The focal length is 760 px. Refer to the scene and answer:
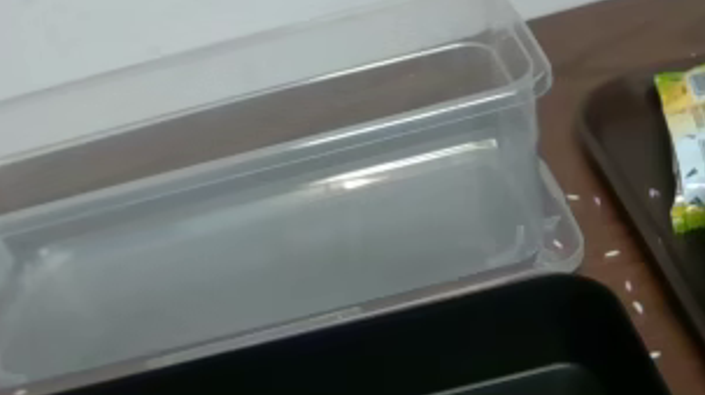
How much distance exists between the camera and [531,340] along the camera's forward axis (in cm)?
30.4

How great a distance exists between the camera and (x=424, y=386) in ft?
1.028

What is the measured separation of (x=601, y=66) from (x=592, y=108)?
0.081 meters

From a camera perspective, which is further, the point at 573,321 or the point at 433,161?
the point at 433,161

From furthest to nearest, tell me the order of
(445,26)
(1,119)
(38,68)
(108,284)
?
1. (38,68)
2. (1,119)
3. (445,26)
4. (108,284)

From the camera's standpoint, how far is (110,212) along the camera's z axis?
0.334 meters

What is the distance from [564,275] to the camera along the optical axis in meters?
0.291

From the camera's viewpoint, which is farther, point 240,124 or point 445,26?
point 240,124

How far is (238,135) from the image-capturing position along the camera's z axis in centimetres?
45.3

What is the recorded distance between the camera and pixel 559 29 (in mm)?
592

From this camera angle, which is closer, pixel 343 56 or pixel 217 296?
pixel 217 296

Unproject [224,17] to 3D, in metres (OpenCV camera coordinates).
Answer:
(-0.101, -0.144, 0.603)

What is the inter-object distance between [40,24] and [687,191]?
48.7 centimetres

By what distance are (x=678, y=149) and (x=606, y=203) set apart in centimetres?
4.5

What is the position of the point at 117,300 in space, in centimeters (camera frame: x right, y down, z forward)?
(-11.1, 4.9, 36.7)

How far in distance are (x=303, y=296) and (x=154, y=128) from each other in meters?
0.151

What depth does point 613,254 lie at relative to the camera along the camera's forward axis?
354 millimetres

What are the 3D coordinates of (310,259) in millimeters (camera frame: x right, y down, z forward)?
(-19, 29, 360)

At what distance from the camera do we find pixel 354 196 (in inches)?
13.44

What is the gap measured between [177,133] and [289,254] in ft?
0.449

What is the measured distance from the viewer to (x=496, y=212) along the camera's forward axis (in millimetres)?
353

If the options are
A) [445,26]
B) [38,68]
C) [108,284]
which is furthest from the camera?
[38,68]

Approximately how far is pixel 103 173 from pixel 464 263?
22.6cm
